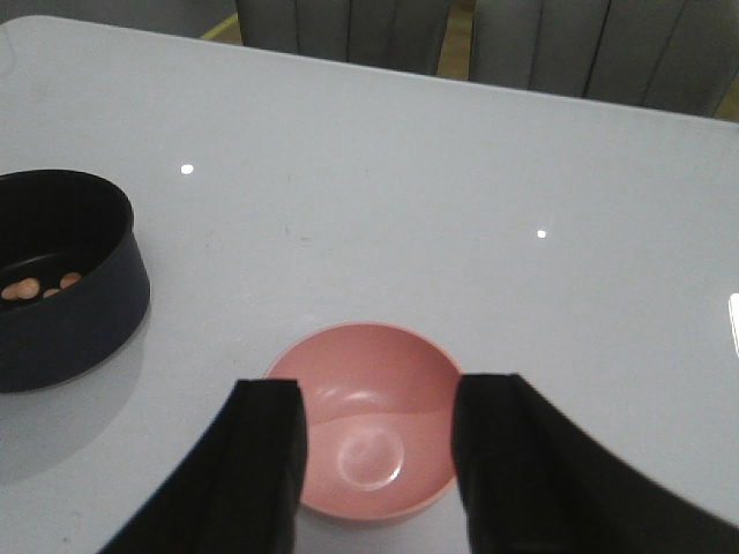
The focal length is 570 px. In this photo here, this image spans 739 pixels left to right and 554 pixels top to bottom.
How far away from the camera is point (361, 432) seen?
0.382 metres

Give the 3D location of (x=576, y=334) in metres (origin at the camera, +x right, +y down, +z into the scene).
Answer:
(0.171, 0.057, 0.464)

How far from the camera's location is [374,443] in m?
0.375

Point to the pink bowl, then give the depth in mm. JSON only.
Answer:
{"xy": [364, 421], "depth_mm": 388}

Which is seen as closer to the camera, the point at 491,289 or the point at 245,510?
the point at 245,510

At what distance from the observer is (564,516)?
7.7cm

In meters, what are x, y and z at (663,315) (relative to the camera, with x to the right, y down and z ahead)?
(0.249, 0.044, 0.481)

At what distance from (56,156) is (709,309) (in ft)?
2.247

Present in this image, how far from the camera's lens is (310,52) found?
4.371ft

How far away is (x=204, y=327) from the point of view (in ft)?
1.515

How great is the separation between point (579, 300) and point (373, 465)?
0.241 meters

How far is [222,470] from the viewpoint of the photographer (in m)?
0.084

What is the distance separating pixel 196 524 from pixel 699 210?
64.1 cm

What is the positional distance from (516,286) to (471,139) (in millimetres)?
259

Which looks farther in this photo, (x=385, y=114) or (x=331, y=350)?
(x=385, y=114)

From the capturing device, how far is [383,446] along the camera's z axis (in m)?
0.373

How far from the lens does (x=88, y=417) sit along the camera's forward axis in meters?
0.398

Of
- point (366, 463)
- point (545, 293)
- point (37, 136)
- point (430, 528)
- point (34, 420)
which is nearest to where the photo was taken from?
point (430, 528)
